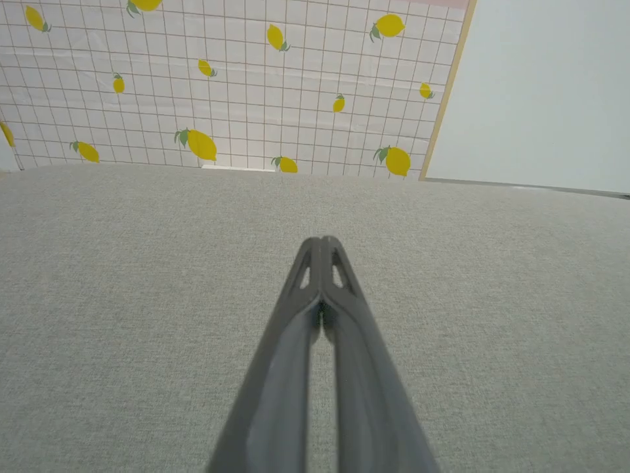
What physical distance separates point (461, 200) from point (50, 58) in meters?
1.041

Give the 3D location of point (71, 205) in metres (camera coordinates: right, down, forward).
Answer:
(-0.268, -0.034, 0.342)

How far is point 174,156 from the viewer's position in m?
0.956

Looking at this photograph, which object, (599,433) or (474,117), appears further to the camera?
(474,117)

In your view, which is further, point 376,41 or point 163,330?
point 376,41

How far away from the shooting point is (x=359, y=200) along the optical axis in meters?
0.404

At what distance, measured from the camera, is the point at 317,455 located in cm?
17.6

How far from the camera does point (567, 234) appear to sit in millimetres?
383

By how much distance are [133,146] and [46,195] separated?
65.7 centimetres

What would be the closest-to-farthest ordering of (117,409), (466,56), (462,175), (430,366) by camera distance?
(117,409) < (430,366) < (466,56) < (462,175)

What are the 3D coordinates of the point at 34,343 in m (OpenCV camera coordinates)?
(-0.189, 0.072, 0.208)

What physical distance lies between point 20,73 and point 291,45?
733mm

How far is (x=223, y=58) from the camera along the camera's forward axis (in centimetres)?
80.1

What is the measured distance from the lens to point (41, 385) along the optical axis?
0.188m

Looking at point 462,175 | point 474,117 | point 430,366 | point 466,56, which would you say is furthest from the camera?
point 462,175

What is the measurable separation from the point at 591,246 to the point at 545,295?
14.7 centimetres

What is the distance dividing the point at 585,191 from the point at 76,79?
1806 millimetres

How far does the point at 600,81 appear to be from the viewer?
102.2 centimetres

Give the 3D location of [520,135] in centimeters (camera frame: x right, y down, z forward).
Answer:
(73.3, -36.2, 111.9)

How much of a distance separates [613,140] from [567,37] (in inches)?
18.62

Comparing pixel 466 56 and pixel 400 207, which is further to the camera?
pixel 466 56

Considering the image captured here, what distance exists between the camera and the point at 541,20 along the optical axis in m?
0.908

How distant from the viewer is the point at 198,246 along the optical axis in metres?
0.297
